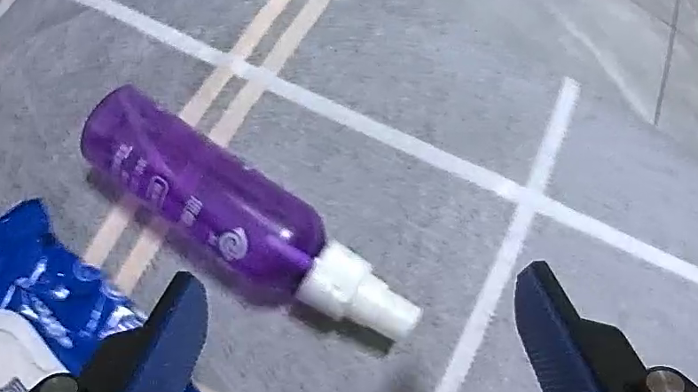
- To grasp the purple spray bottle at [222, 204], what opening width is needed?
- 0.030m.
